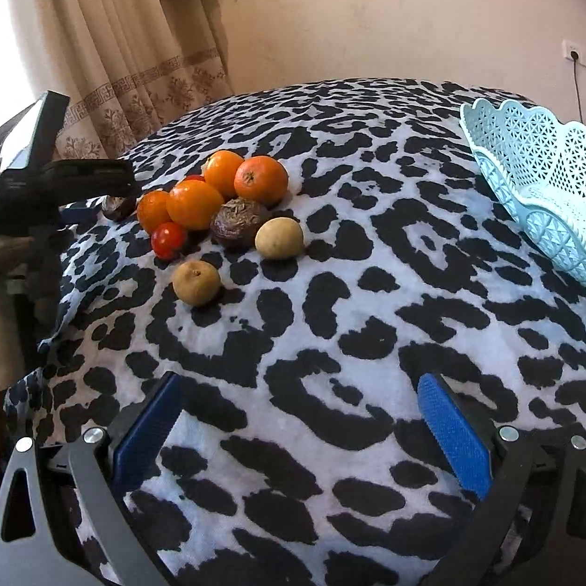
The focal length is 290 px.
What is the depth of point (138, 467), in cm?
6.4
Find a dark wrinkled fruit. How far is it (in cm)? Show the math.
Pixel: (235, 226)
Endpoints: (224, 246), (252, 200)
Apparent size = √((252 − 224)² + (246 − 200)²) = 54 px
Physical size ≈ 3.5 cm
Distance = focal length × physical size ÷ apparent size = 290 × 3.5 ÷ 54 = 18.8 cm
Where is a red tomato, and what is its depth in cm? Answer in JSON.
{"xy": [167, 239], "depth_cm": 18.4}
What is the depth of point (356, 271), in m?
0.153
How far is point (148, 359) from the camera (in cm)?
14.4
